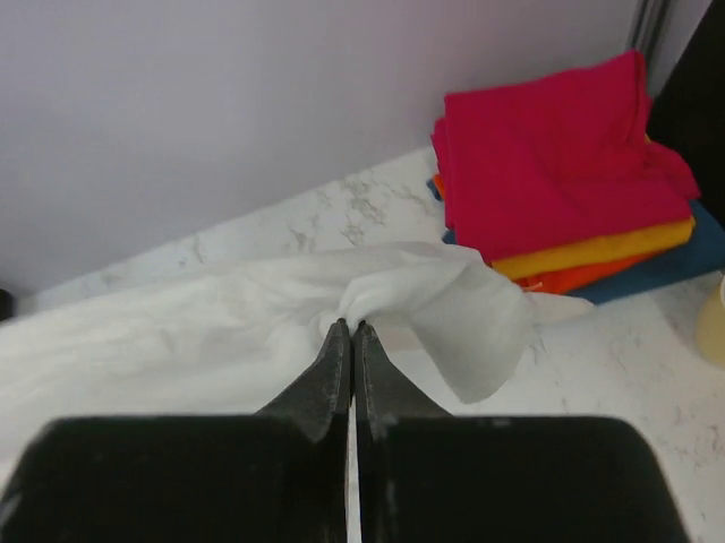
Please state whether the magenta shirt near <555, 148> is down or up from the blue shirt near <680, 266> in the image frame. Up
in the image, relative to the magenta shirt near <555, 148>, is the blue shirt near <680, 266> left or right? Right
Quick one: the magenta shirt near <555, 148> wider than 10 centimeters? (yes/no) Yes
